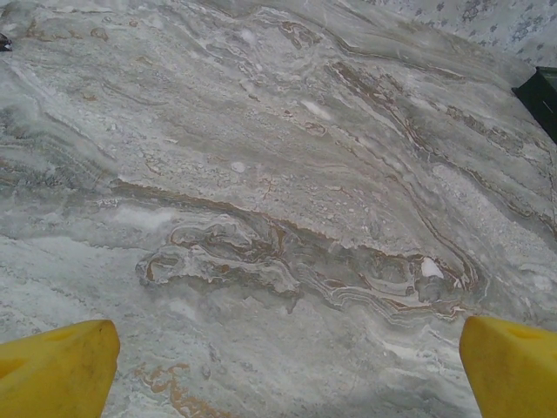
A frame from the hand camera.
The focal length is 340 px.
Estimate the distance between the camera and the spot at pixel [231, 60]. Answer in inches. Answer: roughly 12.9 inches
Estimate the real-world distance between the spot at pixel [366, 43] and the spot at pixel [170, 313]. Answer in inches. Answer: roughly 15.8 inches
Answer this for the image: the spot at pixel [170, 313] closer to the camera than the spot at pixel [366, 43]? (Y/N) Answer: Y
Find the distance between the spot at pixel [65, 97] and the camera. Answer in inches. Answer: roughly 9.7 inches
Please compute the straight-line distance between the spot at pixel [170, 372] and the spot at pixel [53, 81]. Answer in inches. Answer: roughly 8.7 inches
In this image, which is closer: the spot at pixel [170, 372] or the spot at pixel [53, 81]? Answer: the spot at pixel [170, 372]
Can you tell how far the spot at pixel [74, 199] is from the camera? Answer in inches. Answer: roughly 8.4 inches
